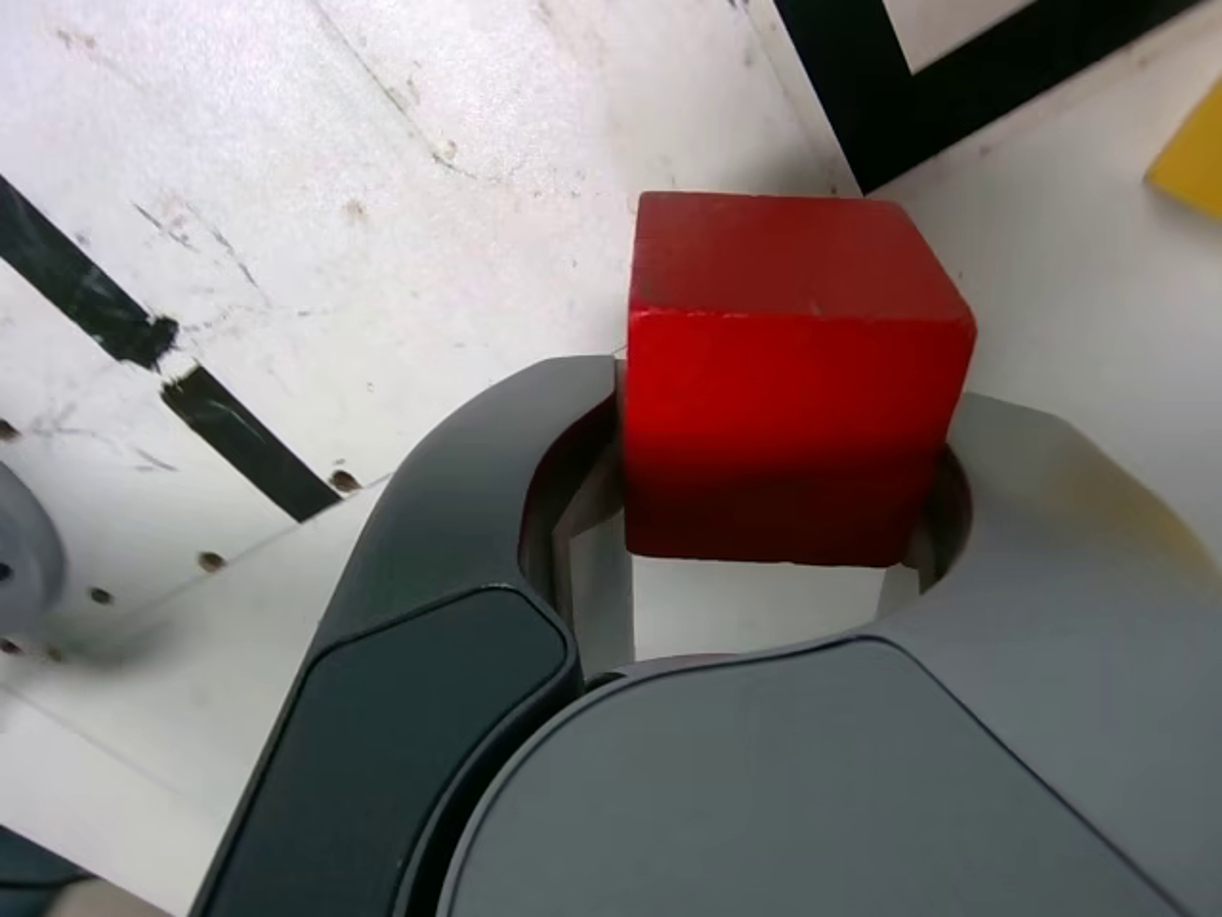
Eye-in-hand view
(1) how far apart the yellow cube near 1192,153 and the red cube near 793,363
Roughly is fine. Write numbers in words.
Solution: Thirteen centimetres
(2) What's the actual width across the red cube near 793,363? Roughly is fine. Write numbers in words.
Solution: Four centimetres
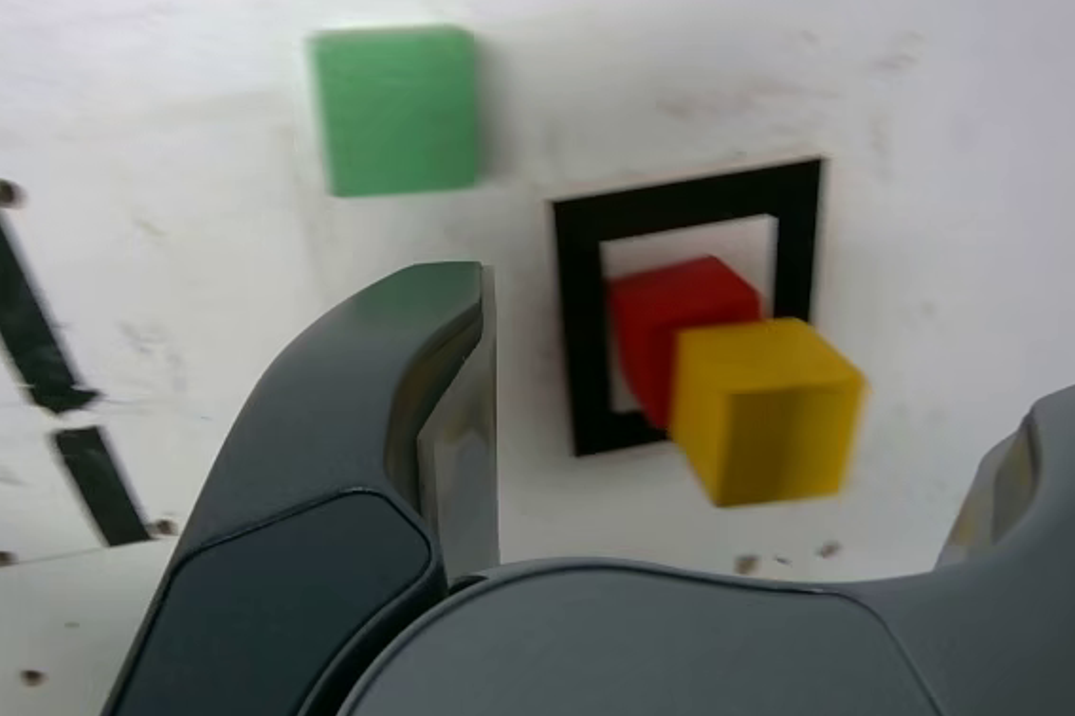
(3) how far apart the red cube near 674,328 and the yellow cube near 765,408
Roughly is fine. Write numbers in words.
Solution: Four centimetres
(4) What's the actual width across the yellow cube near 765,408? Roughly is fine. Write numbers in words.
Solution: Five centimetres
